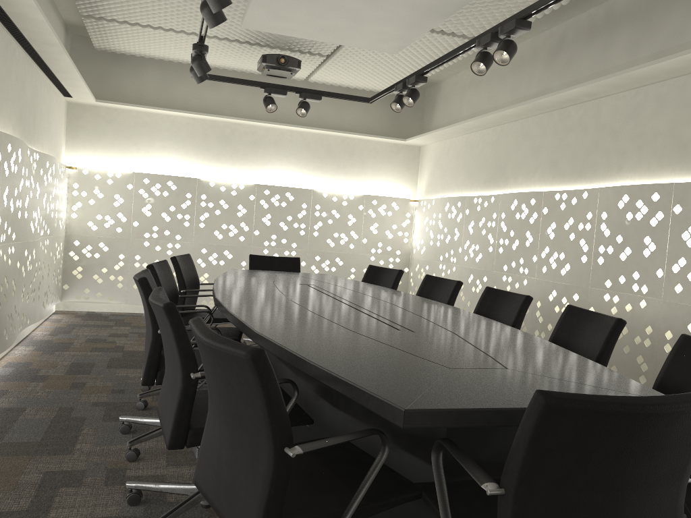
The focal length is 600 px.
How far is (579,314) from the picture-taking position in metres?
2.57

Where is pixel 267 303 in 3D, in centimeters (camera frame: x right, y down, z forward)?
(-34, 20, 264)

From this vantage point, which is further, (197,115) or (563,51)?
(197,115)

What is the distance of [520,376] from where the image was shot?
1600 millimetres

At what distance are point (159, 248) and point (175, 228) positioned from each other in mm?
289

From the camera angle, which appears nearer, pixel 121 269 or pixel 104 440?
pixel 104 440

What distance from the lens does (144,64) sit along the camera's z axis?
234 inches

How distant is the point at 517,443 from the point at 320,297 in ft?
6.52

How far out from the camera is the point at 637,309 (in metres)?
3.52

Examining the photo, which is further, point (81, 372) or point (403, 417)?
point (81, 372)

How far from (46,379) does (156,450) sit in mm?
1324

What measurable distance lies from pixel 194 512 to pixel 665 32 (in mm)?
3569

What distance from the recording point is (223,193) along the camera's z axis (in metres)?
6.11

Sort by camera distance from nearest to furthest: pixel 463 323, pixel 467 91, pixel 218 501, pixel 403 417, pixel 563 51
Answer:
pixel 403 417, pixel 218 501, pixel 463 323, pixel 563 51, pixel 467 91

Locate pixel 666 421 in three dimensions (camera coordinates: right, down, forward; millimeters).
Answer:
(587, 298, 1094)

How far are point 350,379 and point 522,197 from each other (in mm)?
3598

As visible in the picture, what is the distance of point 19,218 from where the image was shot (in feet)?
12.9

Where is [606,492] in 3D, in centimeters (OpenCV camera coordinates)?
(49, 44, 112)

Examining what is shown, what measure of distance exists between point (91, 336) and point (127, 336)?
275mm

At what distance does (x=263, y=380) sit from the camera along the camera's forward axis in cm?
122

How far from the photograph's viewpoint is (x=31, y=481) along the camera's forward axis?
2.19 m

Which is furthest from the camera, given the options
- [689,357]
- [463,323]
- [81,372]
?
[81,372]

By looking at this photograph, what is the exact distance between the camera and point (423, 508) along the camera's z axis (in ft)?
5.38
